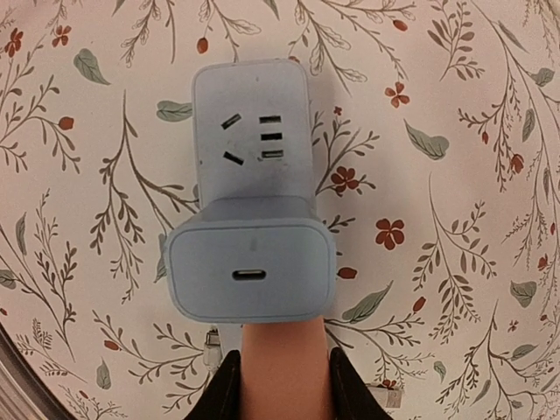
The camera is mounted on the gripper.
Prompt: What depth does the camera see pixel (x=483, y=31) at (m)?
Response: 0.124

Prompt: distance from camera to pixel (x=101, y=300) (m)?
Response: 0.145

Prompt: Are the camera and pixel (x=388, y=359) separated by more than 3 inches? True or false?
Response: True.

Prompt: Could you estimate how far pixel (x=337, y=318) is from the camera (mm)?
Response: 150

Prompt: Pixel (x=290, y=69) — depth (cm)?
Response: 10.2

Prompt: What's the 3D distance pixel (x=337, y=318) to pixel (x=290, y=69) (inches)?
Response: 4.8

